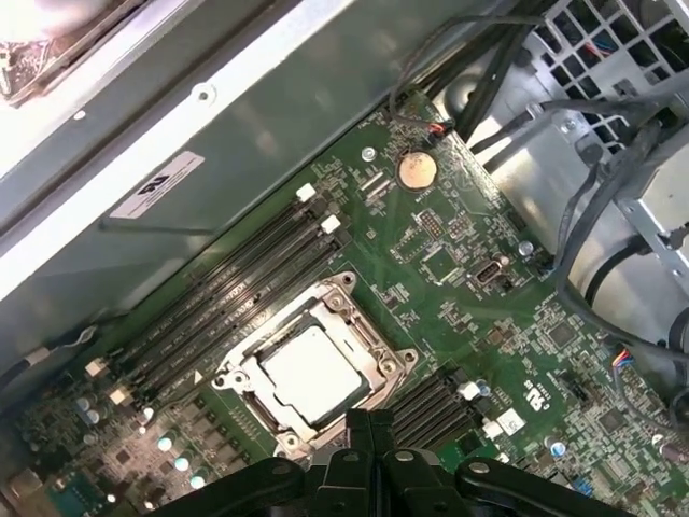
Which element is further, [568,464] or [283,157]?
[568,464]

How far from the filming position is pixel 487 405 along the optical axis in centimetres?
22.4

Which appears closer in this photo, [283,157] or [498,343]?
[283,157]

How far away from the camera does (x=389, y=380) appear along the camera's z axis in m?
0.239

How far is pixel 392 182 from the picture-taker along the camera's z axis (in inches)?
9.24

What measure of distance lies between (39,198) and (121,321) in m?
0.172

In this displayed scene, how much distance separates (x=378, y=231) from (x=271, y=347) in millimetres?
88

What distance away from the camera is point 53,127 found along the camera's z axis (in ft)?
0.283

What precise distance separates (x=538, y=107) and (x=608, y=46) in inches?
2.00

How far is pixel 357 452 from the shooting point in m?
0.112

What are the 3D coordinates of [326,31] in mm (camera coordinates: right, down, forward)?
(-3, -49, 90)

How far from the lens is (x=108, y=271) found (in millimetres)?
166

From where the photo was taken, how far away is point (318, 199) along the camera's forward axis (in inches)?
9.20

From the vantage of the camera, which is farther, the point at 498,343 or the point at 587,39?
the point at 498,343

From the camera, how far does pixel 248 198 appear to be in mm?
219

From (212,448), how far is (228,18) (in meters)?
0.228

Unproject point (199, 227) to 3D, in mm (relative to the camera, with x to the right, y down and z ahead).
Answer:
(-67, -17, 201)

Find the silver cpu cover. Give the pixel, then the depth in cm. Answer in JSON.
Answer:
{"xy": [356, 325], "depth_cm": 23.4}
